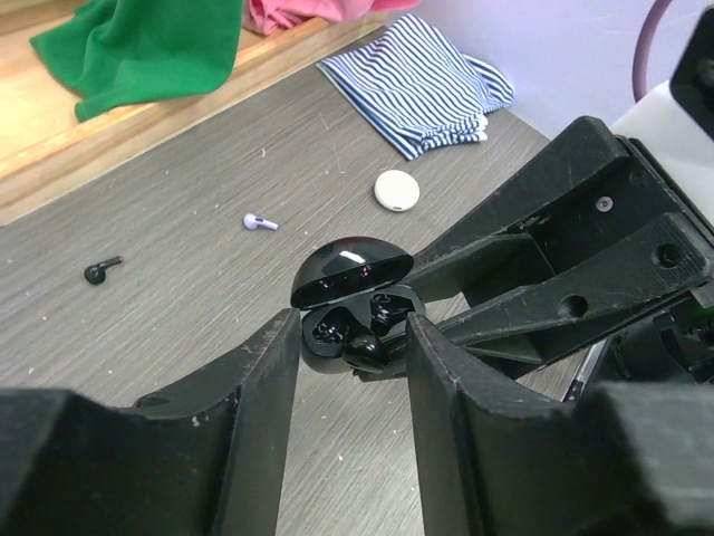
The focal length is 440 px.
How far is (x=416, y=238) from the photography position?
0.464m

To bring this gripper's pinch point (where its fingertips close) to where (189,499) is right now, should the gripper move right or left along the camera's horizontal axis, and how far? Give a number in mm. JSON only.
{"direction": "left", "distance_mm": 21}

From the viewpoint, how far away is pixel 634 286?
143mm

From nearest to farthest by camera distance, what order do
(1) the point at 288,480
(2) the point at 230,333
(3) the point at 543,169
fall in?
(3) the point at 543,169 < (1) the point at 288,480 < (2) the point at 230,333

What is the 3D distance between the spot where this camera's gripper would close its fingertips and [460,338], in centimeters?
4.1

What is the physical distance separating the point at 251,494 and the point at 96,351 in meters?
0.314

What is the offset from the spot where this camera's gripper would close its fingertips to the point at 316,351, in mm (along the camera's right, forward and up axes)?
(-12, 5, -12)

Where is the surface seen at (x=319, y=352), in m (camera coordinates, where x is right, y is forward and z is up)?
(-0.013, 0.155, -0.029)

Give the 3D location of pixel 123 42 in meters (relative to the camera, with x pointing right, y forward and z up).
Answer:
(-0.247, 0.457, 0.239)

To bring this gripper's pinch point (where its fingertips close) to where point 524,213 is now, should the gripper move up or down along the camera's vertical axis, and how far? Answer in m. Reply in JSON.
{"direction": "up", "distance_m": 0.038}

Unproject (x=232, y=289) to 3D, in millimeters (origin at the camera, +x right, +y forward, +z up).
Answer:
(-110, 388, -18)

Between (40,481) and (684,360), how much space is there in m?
0.449

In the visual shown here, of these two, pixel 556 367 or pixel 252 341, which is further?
pixel 556 367

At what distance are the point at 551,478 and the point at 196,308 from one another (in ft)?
1.185

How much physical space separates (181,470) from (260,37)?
0.624 metres

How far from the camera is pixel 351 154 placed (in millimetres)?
506

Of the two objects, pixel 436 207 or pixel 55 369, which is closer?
pixel 55 369

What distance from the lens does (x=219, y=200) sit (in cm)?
43.3

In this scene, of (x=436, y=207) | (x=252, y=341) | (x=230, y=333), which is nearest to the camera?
(x=252, y=341)

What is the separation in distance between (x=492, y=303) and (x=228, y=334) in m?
0.263

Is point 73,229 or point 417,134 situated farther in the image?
point 417,134

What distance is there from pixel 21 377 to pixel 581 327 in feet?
1.207

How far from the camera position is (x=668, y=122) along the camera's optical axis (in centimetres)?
15.3

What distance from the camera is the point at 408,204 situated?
1.543ft

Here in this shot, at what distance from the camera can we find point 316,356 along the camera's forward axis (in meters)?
0.156

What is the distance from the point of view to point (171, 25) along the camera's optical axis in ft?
1.348

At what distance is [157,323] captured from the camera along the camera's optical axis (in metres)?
0.358
